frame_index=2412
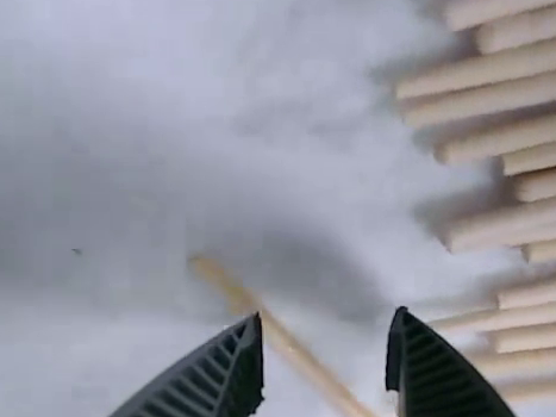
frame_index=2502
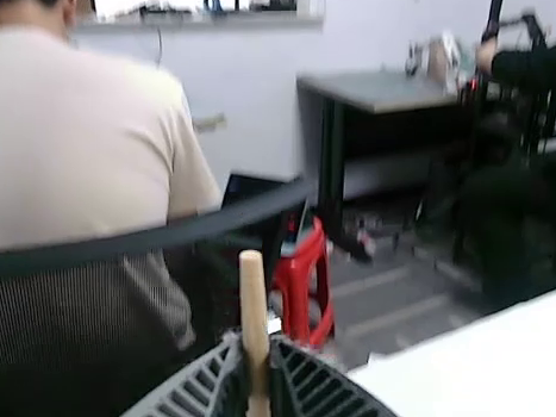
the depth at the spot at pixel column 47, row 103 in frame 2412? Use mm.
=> Its depth is about 104 millimetres.
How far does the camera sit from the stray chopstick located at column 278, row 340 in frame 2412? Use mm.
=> About 143 millimetres from the camera.
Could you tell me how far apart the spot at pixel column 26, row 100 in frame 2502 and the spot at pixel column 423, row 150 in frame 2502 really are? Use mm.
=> Around 1690 millimetres, point to point.
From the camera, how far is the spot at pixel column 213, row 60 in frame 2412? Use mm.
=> Its depth is about 100 millimetres.
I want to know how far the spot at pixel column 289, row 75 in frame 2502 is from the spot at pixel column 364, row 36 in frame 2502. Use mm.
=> It's about 300 millimetres.
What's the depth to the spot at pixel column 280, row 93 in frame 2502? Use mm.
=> It's 1815 millimetres away.
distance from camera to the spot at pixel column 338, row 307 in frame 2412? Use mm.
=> 137 millimetres.
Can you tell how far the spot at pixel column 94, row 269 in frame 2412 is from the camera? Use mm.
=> Roughly 128 millimetres.
